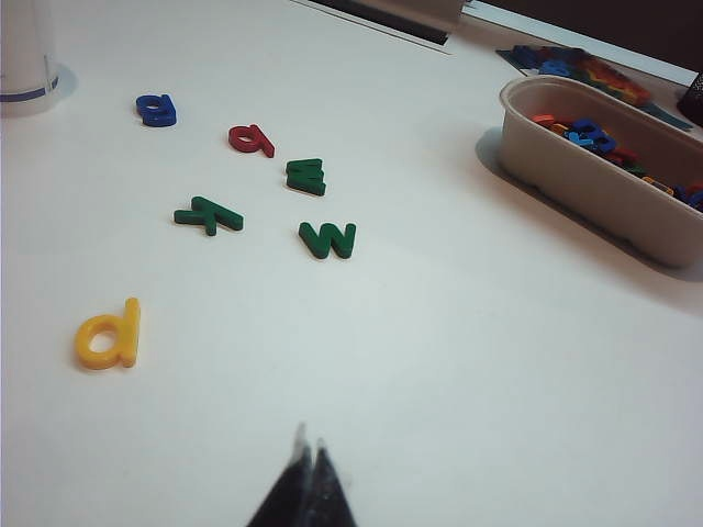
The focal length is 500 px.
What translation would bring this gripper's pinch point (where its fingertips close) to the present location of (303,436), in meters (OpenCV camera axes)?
(-0.012, 0.031, 0.099)

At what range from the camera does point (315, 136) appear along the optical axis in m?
0.354

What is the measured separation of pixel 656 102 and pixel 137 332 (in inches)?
22.31

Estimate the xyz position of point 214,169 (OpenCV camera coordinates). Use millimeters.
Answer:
(-87, -56, 304)

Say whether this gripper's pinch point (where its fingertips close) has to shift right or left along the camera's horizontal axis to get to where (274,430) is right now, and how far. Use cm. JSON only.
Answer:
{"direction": "left", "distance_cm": 2.3}

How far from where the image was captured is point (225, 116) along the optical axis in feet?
1.144

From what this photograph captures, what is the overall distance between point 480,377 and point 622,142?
258 millimetres

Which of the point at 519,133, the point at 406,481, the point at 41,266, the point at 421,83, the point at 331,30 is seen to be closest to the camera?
the point at 406,481

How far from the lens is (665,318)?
288 millimetres

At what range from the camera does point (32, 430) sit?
176mm

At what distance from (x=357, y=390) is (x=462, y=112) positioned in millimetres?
298

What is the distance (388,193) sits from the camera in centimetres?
32.2

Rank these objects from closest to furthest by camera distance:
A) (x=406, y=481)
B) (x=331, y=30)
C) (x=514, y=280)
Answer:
(x=406, y=481) → (x=514, y=280) → (x=331, y=30)

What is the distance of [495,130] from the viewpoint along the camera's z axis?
1.374ft

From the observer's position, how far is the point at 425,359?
233 millimetres

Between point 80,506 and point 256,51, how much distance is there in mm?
379

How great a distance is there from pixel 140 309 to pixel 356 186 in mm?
155

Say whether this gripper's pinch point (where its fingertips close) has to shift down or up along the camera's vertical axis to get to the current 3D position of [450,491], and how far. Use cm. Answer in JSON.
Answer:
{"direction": "down", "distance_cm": 5.0}

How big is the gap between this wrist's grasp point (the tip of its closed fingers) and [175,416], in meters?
0.114

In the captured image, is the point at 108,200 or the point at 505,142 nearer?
the point at 108,200

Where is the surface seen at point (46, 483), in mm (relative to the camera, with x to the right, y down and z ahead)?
(-103, 73, 165)

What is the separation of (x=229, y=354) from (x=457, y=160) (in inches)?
9.15

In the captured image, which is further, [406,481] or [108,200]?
[108,200]

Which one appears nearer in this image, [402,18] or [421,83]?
[421,83]

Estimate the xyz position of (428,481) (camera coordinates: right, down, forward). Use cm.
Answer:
(2.7, 8.4, 19.2)

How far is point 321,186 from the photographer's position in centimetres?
30.3

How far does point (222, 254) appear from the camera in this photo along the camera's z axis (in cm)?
25.5
